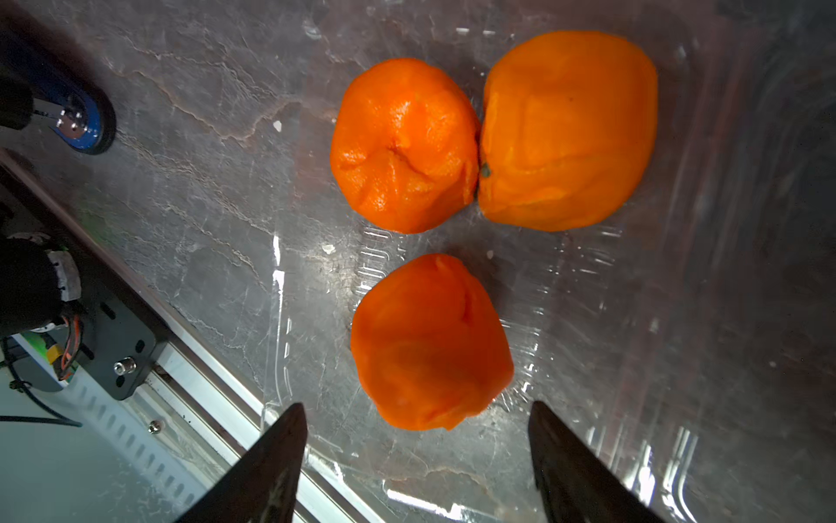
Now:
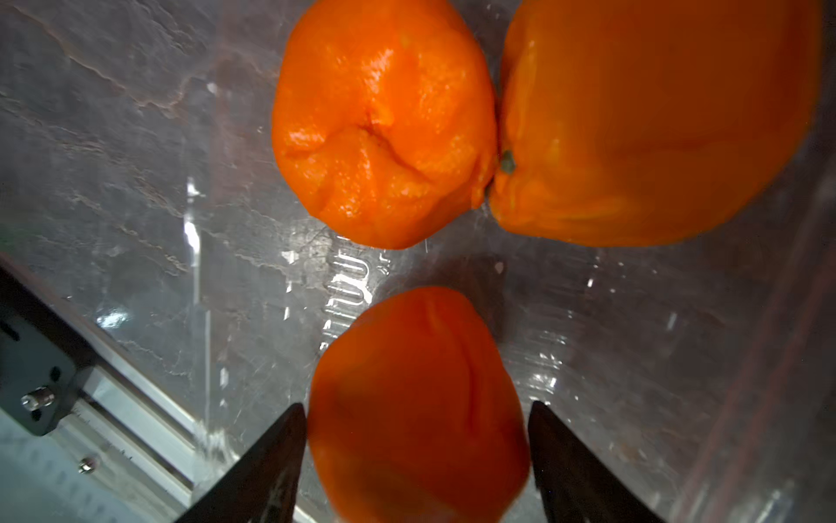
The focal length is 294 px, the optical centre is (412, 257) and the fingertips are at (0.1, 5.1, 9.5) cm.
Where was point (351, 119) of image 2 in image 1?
[383, 144]
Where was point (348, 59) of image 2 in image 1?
[382, 107]
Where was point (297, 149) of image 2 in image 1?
[348, 163]
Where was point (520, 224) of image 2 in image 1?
[497, 211]
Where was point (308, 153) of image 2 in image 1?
[355, 165]
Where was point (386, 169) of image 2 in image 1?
[405, 174]
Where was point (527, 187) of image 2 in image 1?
[496, 184]
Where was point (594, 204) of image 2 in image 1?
[537, 193]
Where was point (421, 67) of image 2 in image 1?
[427, 111]
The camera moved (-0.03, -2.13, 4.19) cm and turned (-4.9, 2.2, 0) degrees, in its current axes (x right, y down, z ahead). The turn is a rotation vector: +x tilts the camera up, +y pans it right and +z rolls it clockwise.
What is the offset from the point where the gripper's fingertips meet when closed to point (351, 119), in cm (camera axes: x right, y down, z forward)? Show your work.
Match in image 1: (383, 144)
Lens distortion: small
With the camera's turn undone = (383, 144) rotated by (4.9, -2.2, 0) degrees = (370, 113)
Parallax in x = 370 - 351 = 19 px
Pixels from centre = 370 - 412 = -42 px
Depth = (focal length * move right - pixels from centre * move ahead) / parallax = (294 * (-0.03) - (-42) * 4.19) / 19 = (-8.82 - (-175.98)) / 19 = 167.16 / 19 = 8.8 cm
Right of the camera: about -1.8 cm
Down from the camera: about -3.8 cm
From the fingertips = (right, down, depth) - fingertips = (-1.8, -3.8, 8.8) - (0.1, 5.1, 9.5) = (-1.9, -8.9, -0.7) cm
Would closing now pinch that exact spot? no
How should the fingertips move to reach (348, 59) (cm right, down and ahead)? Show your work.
Match in image 1: (382, 107)
Lens distortion: small
With the camera's turn undone = (382, 107) rotated by (4.9, -2.2, 0) degrees = (369, 73)
Parallax in x = 369 - 348 = 21 px
Pixels from centre = 369 - 412 = -43 px
Depth = (focal length * move right - pixels from centre * move ahead) / parallax = (294 * (-0.03) - (-43) * 4.19) / 21 = (-8.82 - (-180.17)) / 21 = 171.35 / 21 = 8.2 cm
Right of the camera: about -1.8 cm
Down from the camera: about -5.1 cm
From the fingertips = (right, down, depth) - fingertips = (-1.8, -5.1, 8.2) - (0.1, 5.1, 9.5) = (-1.9, -10.2, -1.3) cm
Would closing now pinch that exact spot? no
